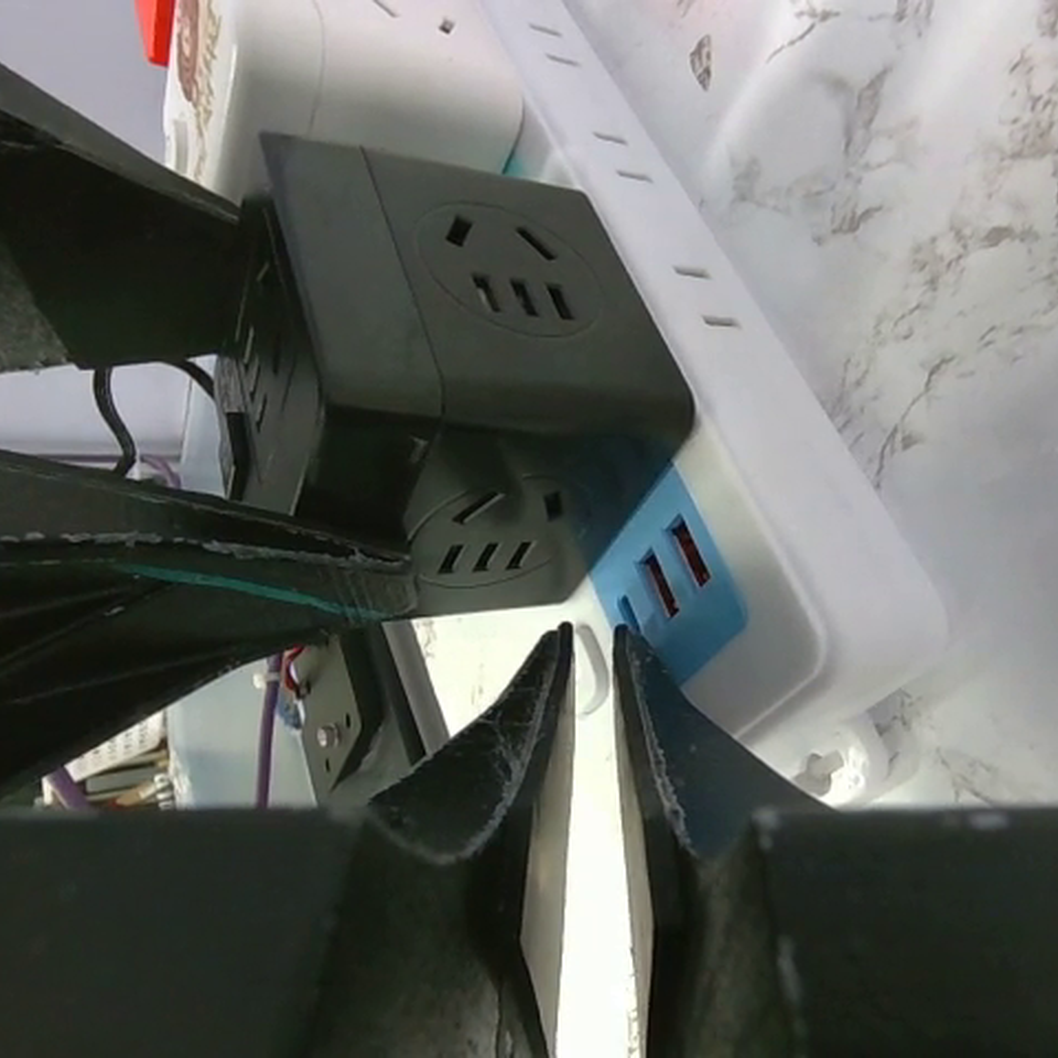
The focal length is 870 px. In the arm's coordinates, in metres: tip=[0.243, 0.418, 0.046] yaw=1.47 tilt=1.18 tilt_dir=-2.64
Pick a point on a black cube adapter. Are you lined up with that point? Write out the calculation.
Black cube adapter: at (450, 384)
Spot straight below the gripper: (595, 651)
Error right in the image ≈ 0.018 m, ignoring height (the point only appears left of the landing spot because of the viewpoint)
Error up in the image ≈ 0.040 m
Image right, in the arm's axes = (cos(yaw), sin(yaw)) = (cos(1.47), sin(1.47)) = (0.101, 0.995)
Image up, in the arm's axes = (-sin(yaw), cos(yaw)) = (-0.995, 0.101)
Move = error right · image right + error up · image up = 0.018 · (0.101, 0.995) + 0.040 · (-0.995, 0.101) = (-0.038, 0.022) m
Target = tip + move = (0.243, 0.418) + (-0.038, 0.022) = (0.205, 0.440) m
Distance to move = √((-0.038)² + 0.022²) = 0.044 m
Lined up (within 0.02 m)? 0.044 ≥ 0.02, so no
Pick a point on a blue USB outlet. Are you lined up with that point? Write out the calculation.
Blue USB outlet: at (662, 583)
Spot straight below the gripper: (595, 651)
Error right in the image ≈ 0.009 m
Error up in the image ≈ 0.011 m
Image right, in the arm's axes = (cos(yaw), sin(yaw)) = (cos(1.47), sin(1.47)) = (0.101, 0.995)
Image up, in the arm's axes = (-sin(yaw), cos(yaw)) = (-0.995, 0.101)
Move = error right · image right + error up · image up = 0.009 · (0.101, 0.995) + 0.011 · (-0.995, 0.101) = (-0.010, 0.010) m
Target = tip + move = (0.243, 0.418) + (-0.010, 0.010) = (0.233, 0.428) m
Distance to move = √((-0.010)² + 0.010²) = 0.014 m
Lined up (within 0.02 m)? 0.014 < 0.02, so yes
